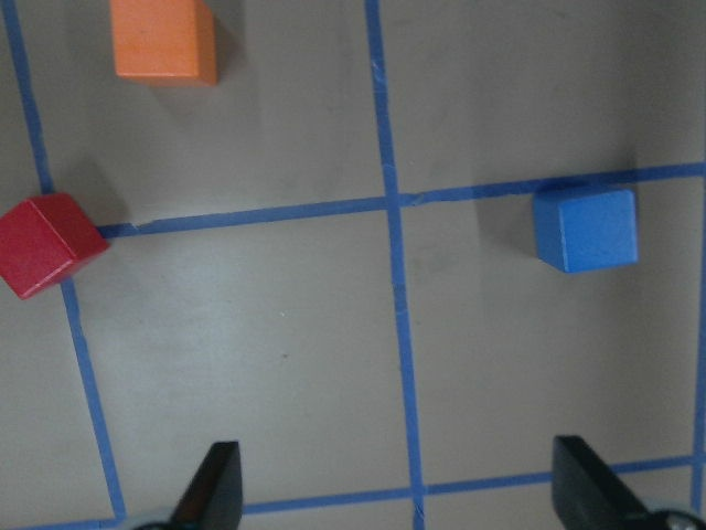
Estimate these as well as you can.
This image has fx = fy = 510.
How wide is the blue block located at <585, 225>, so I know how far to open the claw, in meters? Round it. 0.07 m
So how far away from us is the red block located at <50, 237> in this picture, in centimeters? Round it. 32 cm
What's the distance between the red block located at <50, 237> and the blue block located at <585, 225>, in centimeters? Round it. 34 cm
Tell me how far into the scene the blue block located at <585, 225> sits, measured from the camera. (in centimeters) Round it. 34 cm
